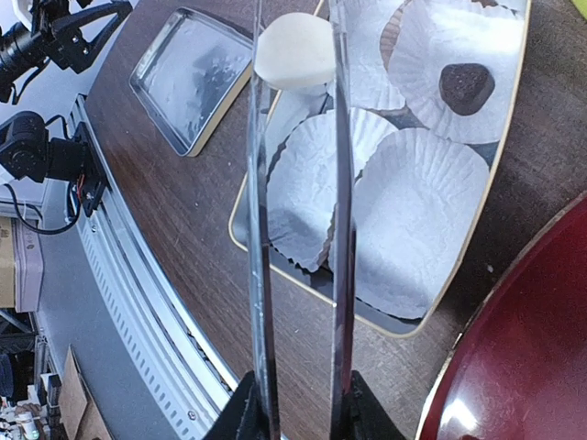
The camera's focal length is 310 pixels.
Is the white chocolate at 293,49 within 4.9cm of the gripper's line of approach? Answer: No.
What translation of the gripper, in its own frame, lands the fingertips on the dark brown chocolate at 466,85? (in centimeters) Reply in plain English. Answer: The hand-frame displacement from the fingertips to the dark brown chocolate at 466,85 is 8.7cm right, 9.5cm up and 9.2cm forward.
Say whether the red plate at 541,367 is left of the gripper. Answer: No.
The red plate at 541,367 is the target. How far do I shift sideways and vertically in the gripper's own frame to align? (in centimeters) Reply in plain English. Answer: The alignment correction needed for the red plate at 541,367 in gripper coordinates is 12.8cm right and 3.3cm down.
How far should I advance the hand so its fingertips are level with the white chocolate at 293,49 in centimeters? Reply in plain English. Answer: Looking down the gripper's axis, the fingertips are behind the white chocolate at 293,49 by 4.3cm.
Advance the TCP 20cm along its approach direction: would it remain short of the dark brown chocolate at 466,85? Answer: No.
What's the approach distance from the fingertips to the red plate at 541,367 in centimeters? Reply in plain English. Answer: Along where the gripper points, the separation between its tips and the red plate at 541,367 is 1.3cm.
